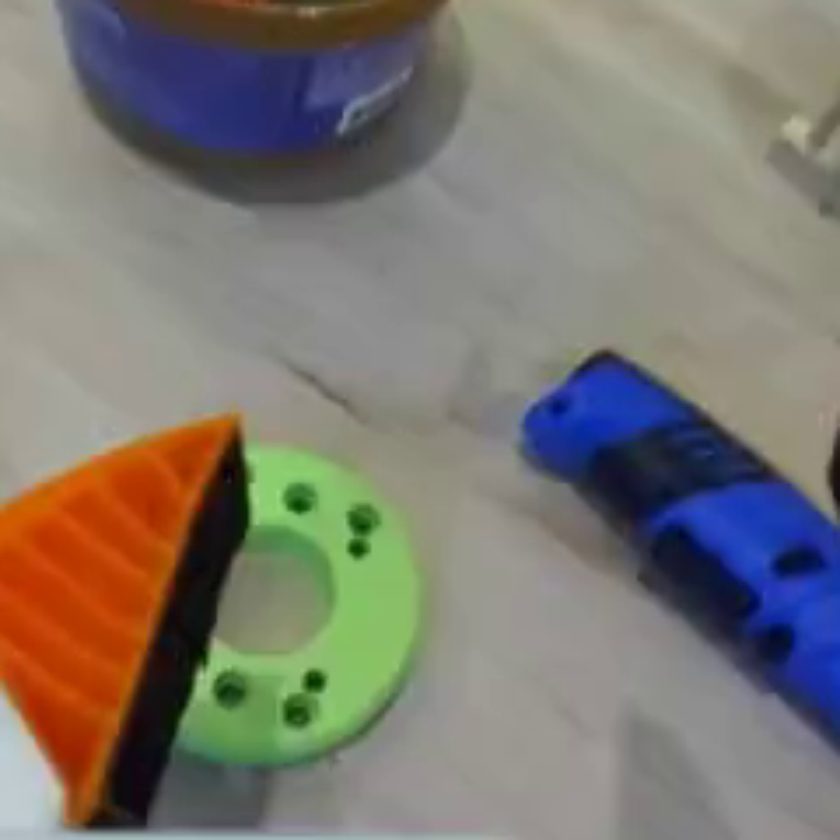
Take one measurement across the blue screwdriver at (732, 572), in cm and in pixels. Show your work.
True size ≈ 4.9 cm
Edges: (695, 615), (802, 495)
Size in the image = √((802 - 695)² + (615 - 495)²) = 161 px
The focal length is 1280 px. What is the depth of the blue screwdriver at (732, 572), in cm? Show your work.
Depth = focal length × true size / size in the image = 1280 × 4.9 / 161 = 39.0 cm
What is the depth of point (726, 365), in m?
0.451
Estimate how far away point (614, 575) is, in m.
0.402
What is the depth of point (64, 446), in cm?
37.7
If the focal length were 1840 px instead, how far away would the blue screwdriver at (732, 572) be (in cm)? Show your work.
Depth = focal length × true size / size in the image = 1840 × 4.9 / 161 = 56.0 cm
